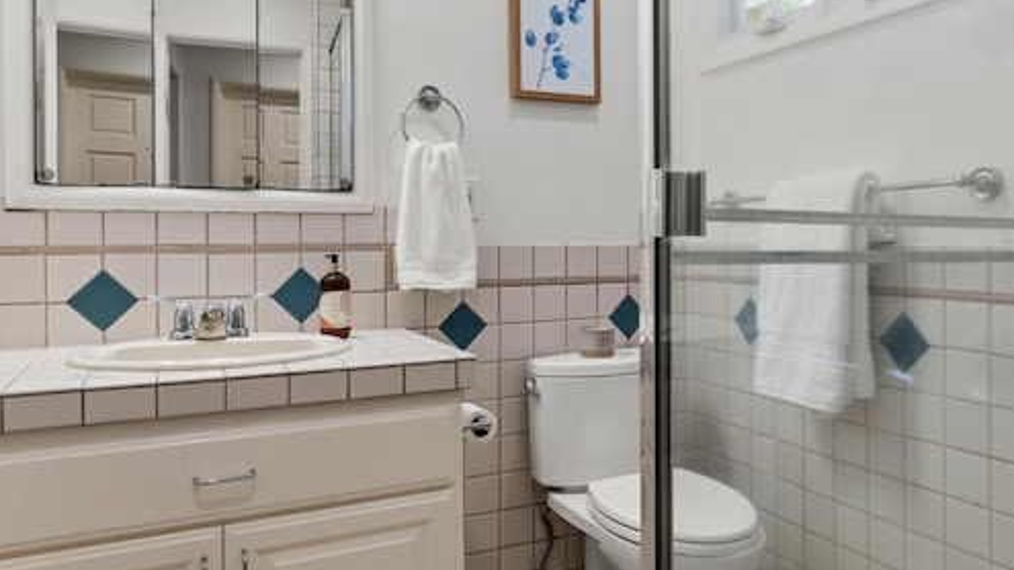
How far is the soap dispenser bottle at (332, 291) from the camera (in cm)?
183.1
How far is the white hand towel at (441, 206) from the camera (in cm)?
191.9
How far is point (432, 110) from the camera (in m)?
2.008
